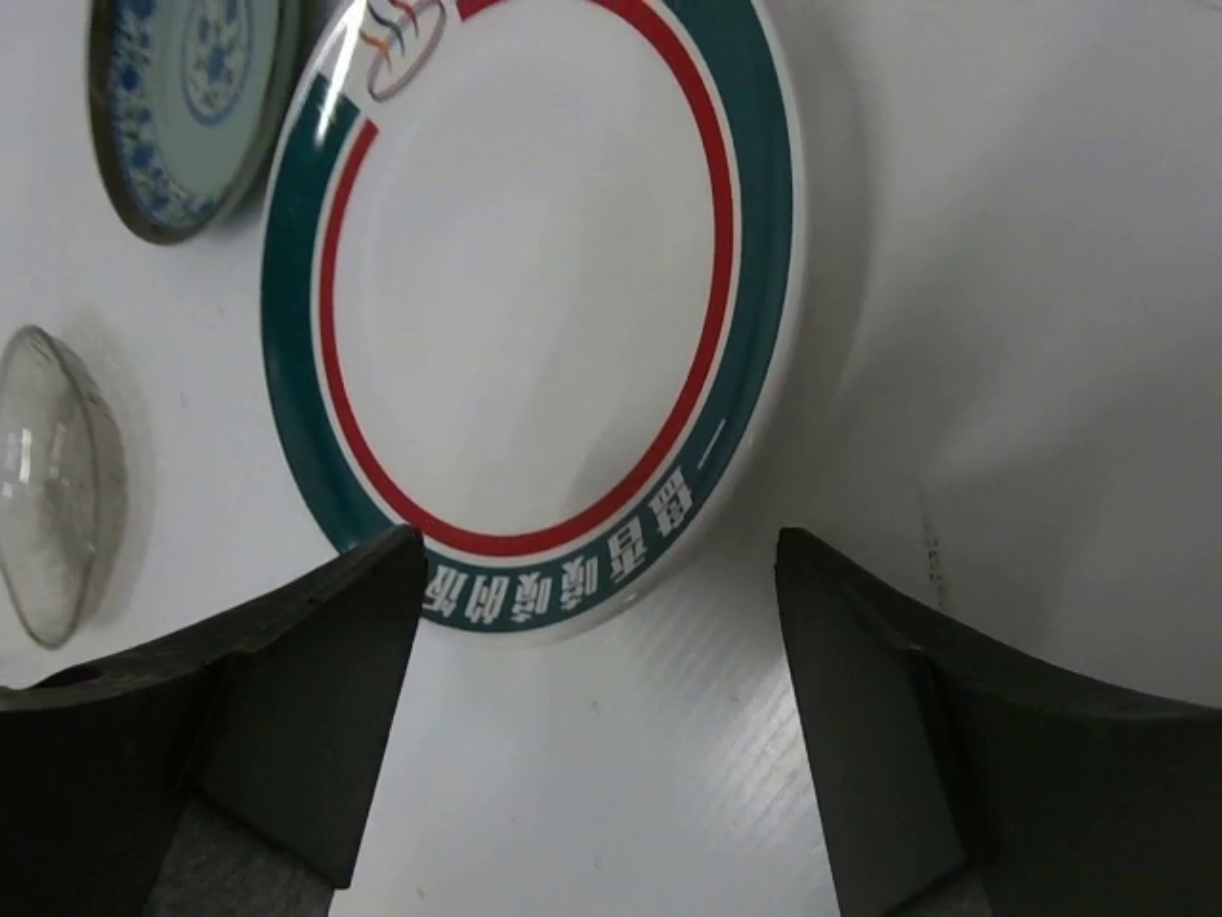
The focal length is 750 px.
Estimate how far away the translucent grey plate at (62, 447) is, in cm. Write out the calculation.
True span ≈ 14.4 cm
Edges: (63, 344), (63, 642)
Span in the image = 642 - 344 = 298 px
Depth = focal length * true span / span in the image = 750 * 14.4 / 298 = 36.2 cm
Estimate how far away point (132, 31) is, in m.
0.302
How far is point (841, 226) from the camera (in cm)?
14.2
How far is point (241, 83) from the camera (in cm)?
26.2
